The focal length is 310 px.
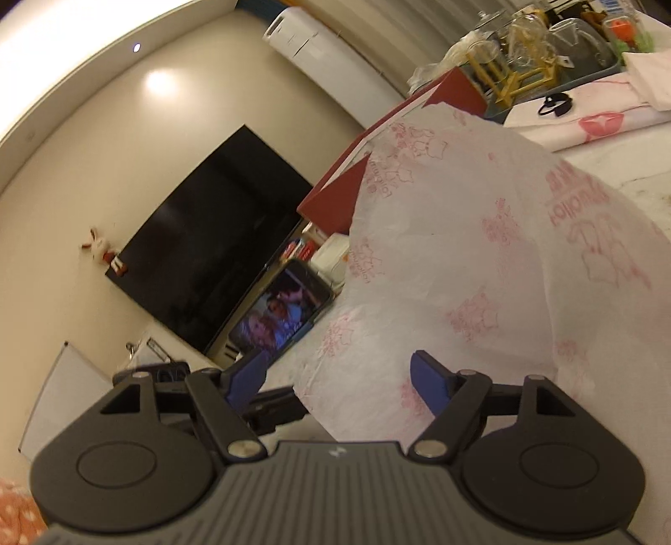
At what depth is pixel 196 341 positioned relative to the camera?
152.9 centimetres

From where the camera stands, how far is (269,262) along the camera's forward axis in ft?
5.879

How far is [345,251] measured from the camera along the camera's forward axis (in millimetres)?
419

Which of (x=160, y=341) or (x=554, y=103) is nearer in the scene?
(x=554, y=103)

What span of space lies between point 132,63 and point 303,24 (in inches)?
48.55

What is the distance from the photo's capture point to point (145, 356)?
4.545ft

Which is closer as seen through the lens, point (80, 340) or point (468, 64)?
point (468, 64)

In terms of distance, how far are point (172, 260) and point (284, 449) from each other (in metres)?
1.676

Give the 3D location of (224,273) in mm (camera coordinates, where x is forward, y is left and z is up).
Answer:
(1631, 624, 69)

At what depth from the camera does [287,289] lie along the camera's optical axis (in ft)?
1.376

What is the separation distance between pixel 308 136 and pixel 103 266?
156.5 cm

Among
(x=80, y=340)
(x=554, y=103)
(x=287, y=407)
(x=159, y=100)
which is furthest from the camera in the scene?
(x=159, y=100)

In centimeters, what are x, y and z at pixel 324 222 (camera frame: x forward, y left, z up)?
(51.1, 2.3, 10.5)

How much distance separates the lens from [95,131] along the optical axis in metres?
1.315

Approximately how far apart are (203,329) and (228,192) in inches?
30.71

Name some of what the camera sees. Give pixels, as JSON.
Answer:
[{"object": "bag", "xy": [482, 252]}]

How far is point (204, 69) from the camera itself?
166.6cm

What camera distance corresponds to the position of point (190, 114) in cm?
161.6
